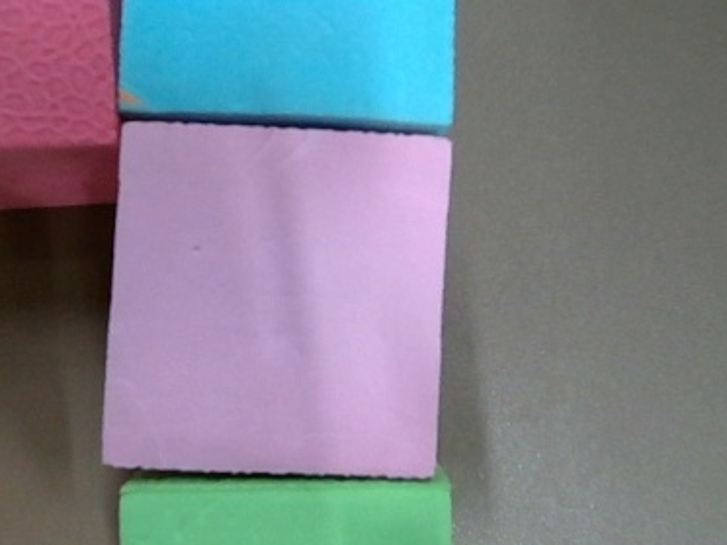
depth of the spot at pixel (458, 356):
7.7 inches
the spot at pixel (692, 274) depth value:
7.9 inches
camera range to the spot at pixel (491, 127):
7.8 inches
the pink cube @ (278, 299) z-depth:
5.2 inches
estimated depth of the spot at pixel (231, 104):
5.3 inches
